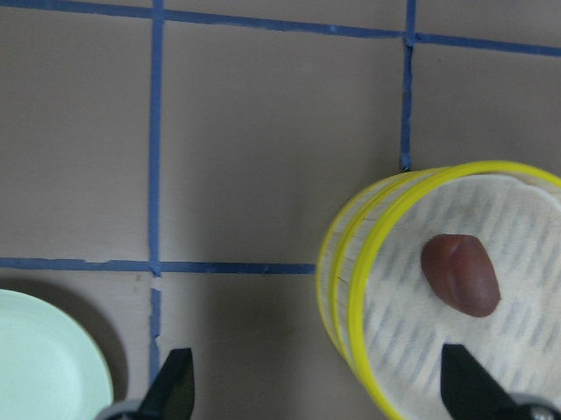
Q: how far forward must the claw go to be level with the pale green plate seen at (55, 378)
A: Approx. 19.9 centimeters
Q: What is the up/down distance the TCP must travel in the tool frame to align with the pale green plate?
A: 12.0 centimeters down
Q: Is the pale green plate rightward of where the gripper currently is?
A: Nope
